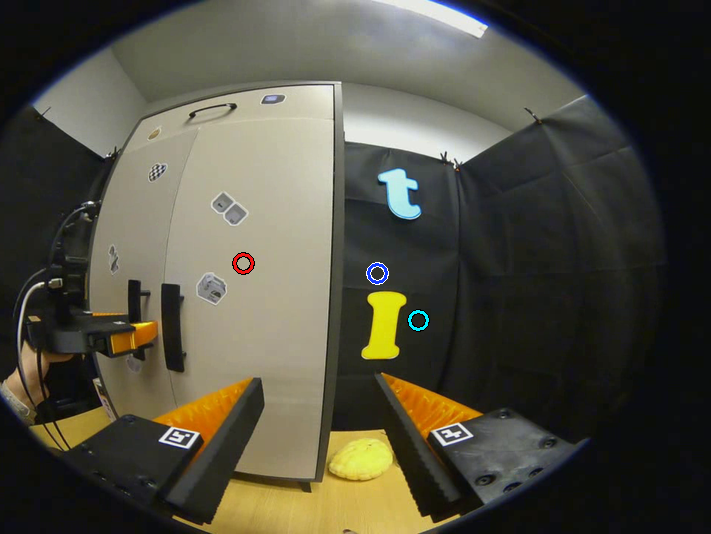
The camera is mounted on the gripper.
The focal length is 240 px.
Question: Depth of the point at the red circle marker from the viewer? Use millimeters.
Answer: 293 mm

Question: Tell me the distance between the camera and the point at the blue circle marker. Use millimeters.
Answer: 897 mm

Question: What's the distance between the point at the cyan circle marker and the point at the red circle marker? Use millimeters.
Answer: 776 mm

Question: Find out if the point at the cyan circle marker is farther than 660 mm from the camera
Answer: yes

